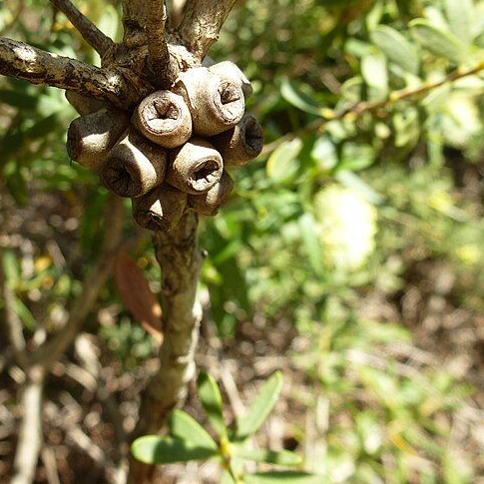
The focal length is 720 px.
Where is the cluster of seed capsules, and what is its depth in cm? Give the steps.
Position in the image: (170, 144)
Edge pixels: (74, 160), (255, 120)
Size in pixels = sqrt((255 - 74)**2 + (160 - 120)**2) = 185 px
Real size ~ 2.3 cm
Depth = focal length * real size / size in pixels = 720 * 2.3 / 185 = 9.0 cm
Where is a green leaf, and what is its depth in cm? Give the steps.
Position in the image: (168, 450)
Edge pixels: (130, 448), (216, 453)
Size in pixels = sqrt((216 - 130)**2 + (453 - 448)**2) = 86 px
Real size ~ 1.4 cm
Depth = focal length * real size / size in pixels = 720 * 1.4 / 86 = 11.7 cm
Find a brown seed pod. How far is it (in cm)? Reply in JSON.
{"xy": [134, 166], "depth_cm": 8.6}
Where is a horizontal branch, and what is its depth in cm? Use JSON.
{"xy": [374, 106], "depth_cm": 13.6}
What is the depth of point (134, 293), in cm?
12.0
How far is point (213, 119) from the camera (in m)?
0.09
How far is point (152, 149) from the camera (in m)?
0.09
